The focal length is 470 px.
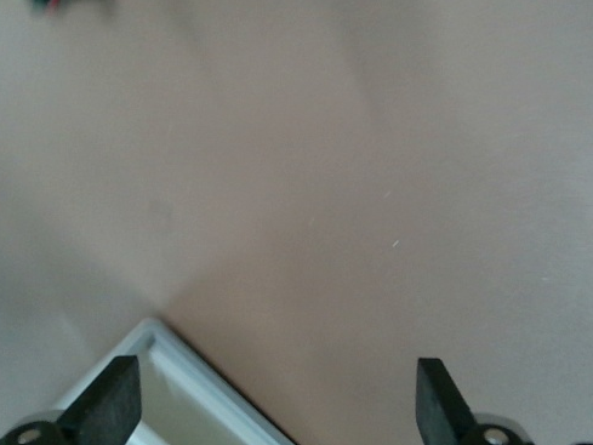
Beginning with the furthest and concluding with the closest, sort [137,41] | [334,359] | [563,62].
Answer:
[334,359] > [137,41] > [563,62]

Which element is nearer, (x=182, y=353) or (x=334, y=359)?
(x=334, y=359)

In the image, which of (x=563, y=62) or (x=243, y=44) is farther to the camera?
(x=243, y=44)

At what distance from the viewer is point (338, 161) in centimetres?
30.2

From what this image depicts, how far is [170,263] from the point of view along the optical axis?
390mm

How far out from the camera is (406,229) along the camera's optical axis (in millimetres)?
307

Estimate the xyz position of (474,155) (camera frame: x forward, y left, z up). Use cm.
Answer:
(27.2, -10.5, 3.9)

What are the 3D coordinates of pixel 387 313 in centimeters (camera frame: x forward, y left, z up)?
(34.2, -6.6, -6.6)

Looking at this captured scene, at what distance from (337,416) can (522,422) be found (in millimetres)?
146

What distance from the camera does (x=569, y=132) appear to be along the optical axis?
9.83 inches

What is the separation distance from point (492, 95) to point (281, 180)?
14.2 centimetres

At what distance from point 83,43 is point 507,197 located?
0.300 meters

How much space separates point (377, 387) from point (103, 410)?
0.287 m

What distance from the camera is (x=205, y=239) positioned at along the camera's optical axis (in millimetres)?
367

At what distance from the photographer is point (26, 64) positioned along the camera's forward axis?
0.349 metres

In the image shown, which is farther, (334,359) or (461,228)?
(334,359)

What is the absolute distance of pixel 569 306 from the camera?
29.4 centimetres

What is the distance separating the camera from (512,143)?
262 mm

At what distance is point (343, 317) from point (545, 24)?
23.1 cm

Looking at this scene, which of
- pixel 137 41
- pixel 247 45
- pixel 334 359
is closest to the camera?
pixel 247 45

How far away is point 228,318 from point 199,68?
0.203 metres

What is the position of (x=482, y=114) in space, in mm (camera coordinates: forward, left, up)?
(260, -105, 61)

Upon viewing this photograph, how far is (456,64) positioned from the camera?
0.253m
